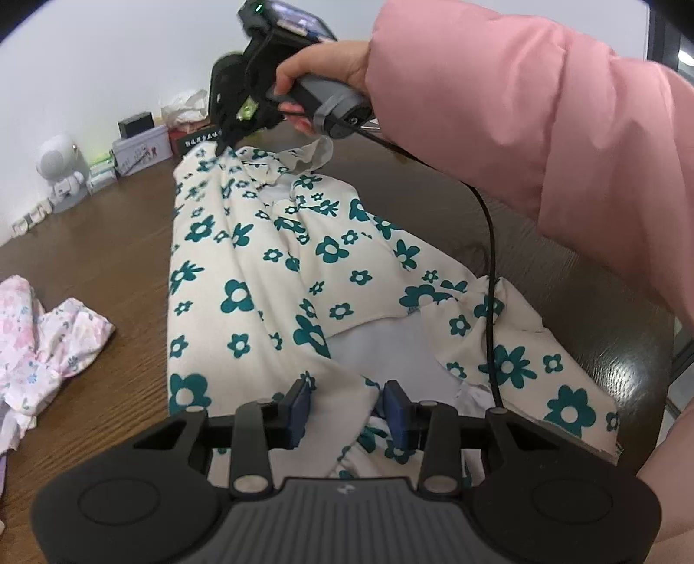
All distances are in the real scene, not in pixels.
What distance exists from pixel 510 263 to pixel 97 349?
341 mm

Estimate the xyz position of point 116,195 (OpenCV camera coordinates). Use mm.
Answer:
(-350, -170, 375)

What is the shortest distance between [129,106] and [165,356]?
20.88 inches

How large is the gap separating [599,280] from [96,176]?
2.380ft

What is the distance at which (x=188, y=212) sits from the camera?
10.90 inches

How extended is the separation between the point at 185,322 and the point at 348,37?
74.1cm

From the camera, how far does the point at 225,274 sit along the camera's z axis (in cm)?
21.1

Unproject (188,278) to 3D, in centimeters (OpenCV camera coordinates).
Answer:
(-11.5, -2.1, 21.3)

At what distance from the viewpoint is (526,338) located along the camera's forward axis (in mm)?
182

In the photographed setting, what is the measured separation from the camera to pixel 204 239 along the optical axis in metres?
0.24

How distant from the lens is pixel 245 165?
34.6 cm

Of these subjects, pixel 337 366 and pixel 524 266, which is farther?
pixel 524 266

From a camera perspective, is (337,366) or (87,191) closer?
(337,366)

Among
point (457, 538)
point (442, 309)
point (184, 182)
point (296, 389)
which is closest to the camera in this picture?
point (457, 538)

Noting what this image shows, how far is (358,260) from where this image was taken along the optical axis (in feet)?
0.78

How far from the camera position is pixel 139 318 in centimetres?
21.1

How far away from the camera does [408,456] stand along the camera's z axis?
5.73 inches
